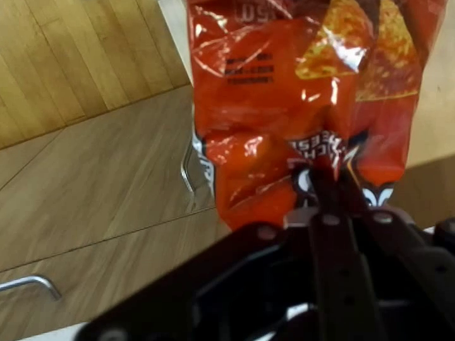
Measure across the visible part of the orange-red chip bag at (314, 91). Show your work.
Physical span ~ 7.8 cm
Edge pixels: (192, 72), (415, 107)
Span in pixels = sqrt((415 - 192)**2 + (107 - 72)**2) = 226 px
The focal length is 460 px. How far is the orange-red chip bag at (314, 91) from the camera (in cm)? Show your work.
Depth = focal length * physical span / span in pixels = 460 * 7.8 / 226 = 15.9 cm
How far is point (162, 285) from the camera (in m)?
0.102
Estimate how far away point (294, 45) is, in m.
0.145
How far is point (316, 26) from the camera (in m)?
0.145
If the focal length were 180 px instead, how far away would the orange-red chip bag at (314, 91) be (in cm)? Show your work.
Depth = focal length * physical span / span in pixels = 180 * 7.8 / 226 = 6.2 cm
